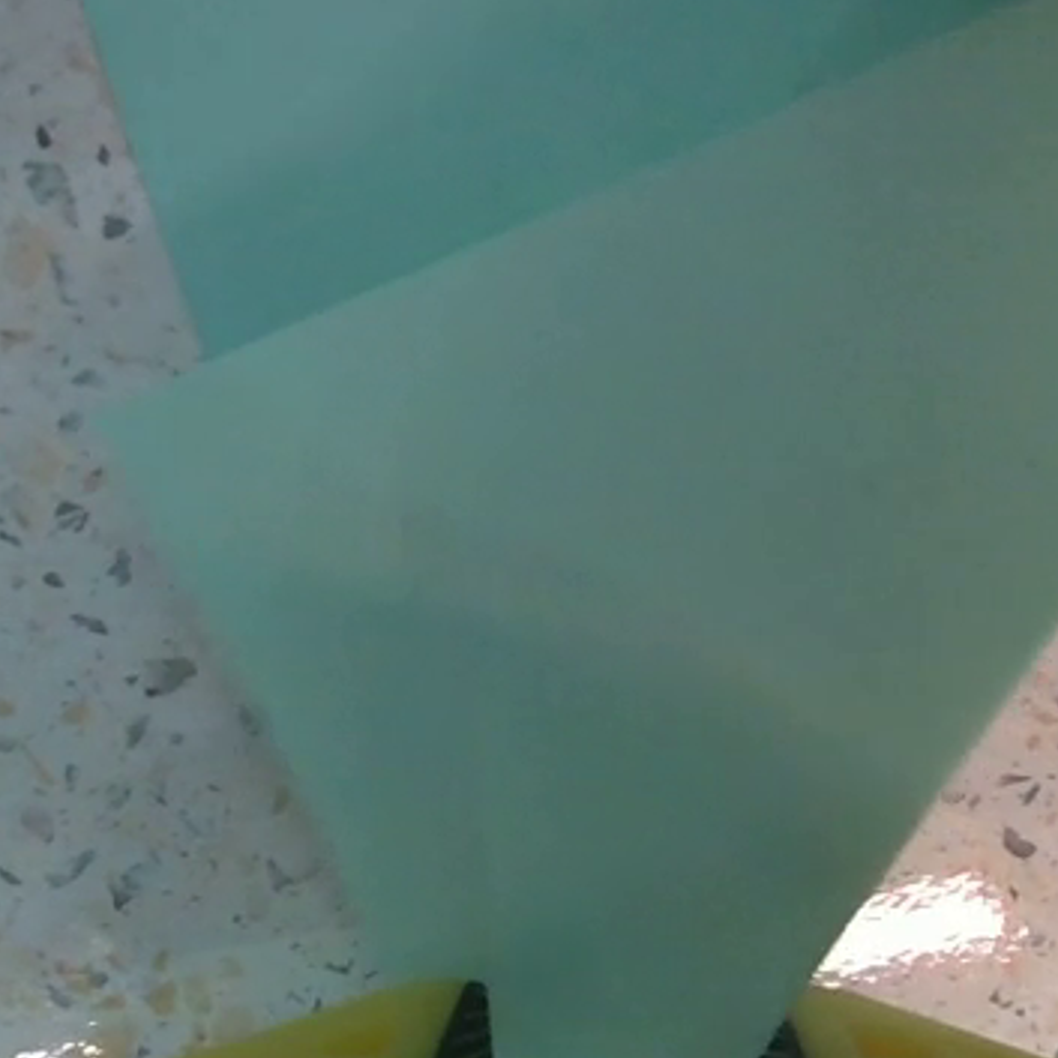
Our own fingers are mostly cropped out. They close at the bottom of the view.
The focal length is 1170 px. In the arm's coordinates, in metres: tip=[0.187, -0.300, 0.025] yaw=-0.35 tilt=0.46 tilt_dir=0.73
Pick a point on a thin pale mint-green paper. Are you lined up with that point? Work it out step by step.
Thin pale mint-green paper: at (361, 79)
Where the gripper would land: (594, 987)
Error right in the picture ≈ -0.019 m
Error up in the picture ≈ 0.079 m
Picture right, in the arm's axes = (cos(yaw), sin(yaw)) = (cos(-0.35), sin(-0.35)) = (0.939, -0.343)
Picture up, in the arm's axes = (-sin(yaw), cos(yaw)) = (0.343, 0.939)
Move = error right × picture right + error up × picture up = -0.019 × (0.939, -0.343) + 0.079 × (0.343, 0.939) = (0.009, 0.081) m
New position = tip + move = (0.187, -0.300) + (0.009, 0.081) = (0.196, -0.219) m
Distance to move = √(0.009² + 0.081²) = 0.081 m
Lined up (within 0.02 m)? 0.081 ≥ 0.02, so no
